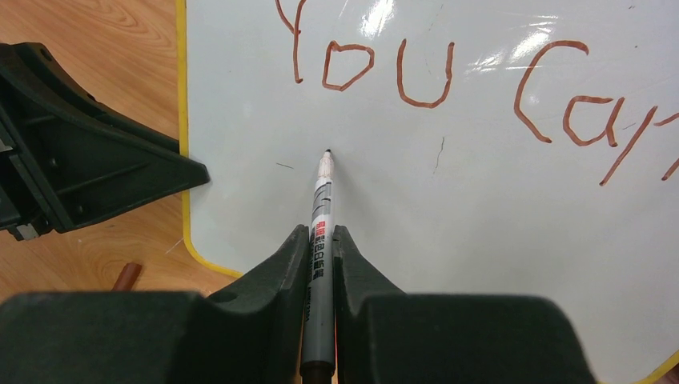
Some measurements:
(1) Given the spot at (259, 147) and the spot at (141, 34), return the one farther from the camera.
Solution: The spot at (141, 34)
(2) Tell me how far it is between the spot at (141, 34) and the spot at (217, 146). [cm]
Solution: Around 28.3 cm
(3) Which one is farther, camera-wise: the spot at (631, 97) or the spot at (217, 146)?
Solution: The spot at (217, 146)
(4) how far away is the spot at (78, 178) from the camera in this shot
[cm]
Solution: Around 19.2 cm
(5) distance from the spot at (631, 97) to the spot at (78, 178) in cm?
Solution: Around 28.8 cm
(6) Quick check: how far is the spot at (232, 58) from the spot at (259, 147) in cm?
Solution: Around 5.2 cm
